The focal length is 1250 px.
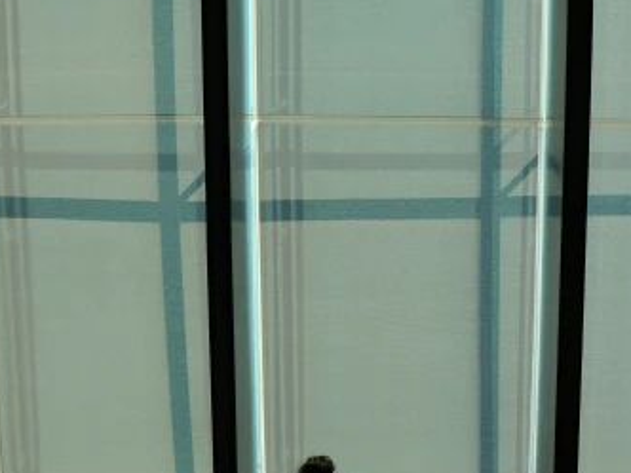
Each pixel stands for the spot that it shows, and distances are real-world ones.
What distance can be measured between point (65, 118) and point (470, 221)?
3.08 meters

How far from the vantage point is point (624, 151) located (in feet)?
29.8

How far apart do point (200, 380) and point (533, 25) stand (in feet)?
12.1

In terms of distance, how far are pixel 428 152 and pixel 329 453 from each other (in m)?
2.45

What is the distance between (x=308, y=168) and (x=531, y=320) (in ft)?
6.69

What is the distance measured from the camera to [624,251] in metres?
9.26

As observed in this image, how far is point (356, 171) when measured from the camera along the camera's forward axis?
365 inches

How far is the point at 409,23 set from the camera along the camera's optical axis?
901 centimetres

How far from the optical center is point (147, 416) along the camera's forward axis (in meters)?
9.78

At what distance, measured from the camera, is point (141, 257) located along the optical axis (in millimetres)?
9503

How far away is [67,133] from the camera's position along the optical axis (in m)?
9.33

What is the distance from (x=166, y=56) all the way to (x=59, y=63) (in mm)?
774

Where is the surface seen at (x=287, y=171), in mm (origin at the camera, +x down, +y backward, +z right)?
(-481, -9319, -201)

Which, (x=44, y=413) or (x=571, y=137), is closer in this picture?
(x=571, y=137)

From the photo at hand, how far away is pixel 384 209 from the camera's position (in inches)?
366

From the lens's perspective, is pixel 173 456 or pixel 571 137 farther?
pixel 173 456

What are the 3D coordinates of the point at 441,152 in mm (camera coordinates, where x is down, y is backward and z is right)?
(-618, -9172, 933)

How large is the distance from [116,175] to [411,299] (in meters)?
2.37

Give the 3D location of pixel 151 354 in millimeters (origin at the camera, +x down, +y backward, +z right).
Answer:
(892, -9666, -1240)

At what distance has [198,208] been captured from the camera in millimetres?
9399
